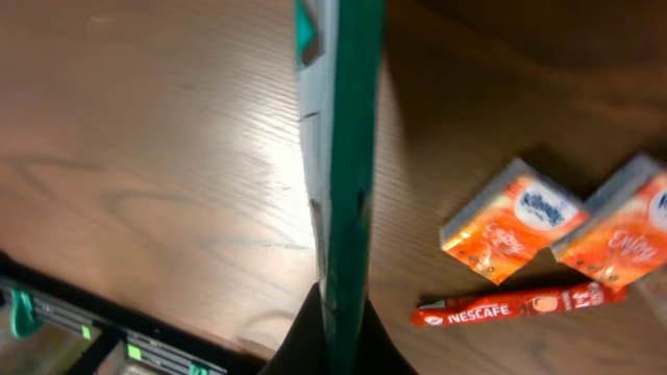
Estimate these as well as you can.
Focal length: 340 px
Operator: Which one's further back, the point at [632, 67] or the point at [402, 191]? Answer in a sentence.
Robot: From the camera's viewpoint, the farther of the point at [632, 67] and the point at [402, 191] is the point at [402, 191].
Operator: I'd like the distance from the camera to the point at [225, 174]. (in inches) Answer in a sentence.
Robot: Seen from the camera, the point at [225, 174] lies at a depth of 11 inches.
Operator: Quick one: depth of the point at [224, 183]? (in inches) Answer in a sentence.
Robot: From the look of it, the point at [224, 183] is 11 inches from the camera.
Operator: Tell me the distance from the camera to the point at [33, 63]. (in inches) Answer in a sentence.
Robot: The camera is separated from the point at [33, 63] by 10 inches.
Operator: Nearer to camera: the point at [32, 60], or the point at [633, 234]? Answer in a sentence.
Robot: When the point at [32, 60] and the point at [633, 234] are compared by distance to the camera, the closer is the point at [633, 234].
